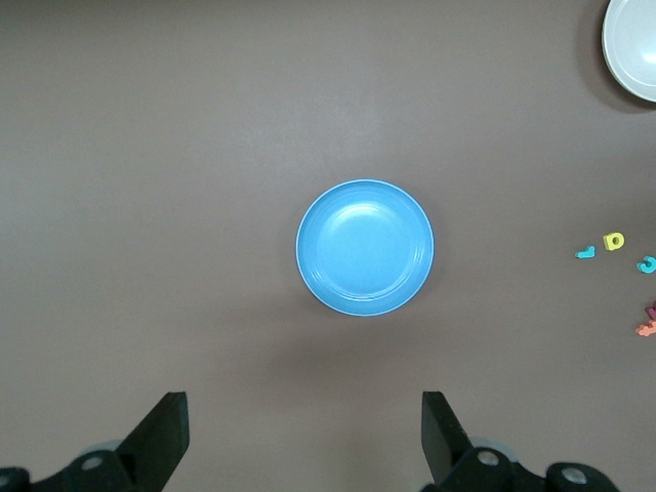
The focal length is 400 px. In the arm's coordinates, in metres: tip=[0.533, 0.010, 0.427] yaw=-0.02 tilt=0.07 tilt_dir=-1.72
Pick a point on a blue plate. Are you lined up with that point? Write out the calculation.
Blue plate: at (365, 247)
Where the gripper would land: (326, 248)
Error right in the picture ≈ 0.057 m
Error up in the picture ≈ 0.000 m
Picture right, in the arm's axes = (cos(yaw), sin(yaw)) = (cos(-0.02), sin(-0.02)) = (1.000, -0.020)
Picture up, in the arm's axes = (-sin(yaw), cos(yaw)) = (0.020, 1.000)
Move = error right * picture right + error up * picture up = 0.057 * (1.000, -0.020) + 0.000 * (0.020, 1.000) = (0.057, -0.001) m
Goal = tip + move = (0.533, 0.010) + (0.057, -0.001) = (0.590, 0.009) m
Distance to move = sqrt(0.057^2 + (-0.001)^2) = 0.057 m
Lined up (within 0.02 m)? 0.057 >= 0.02, so no
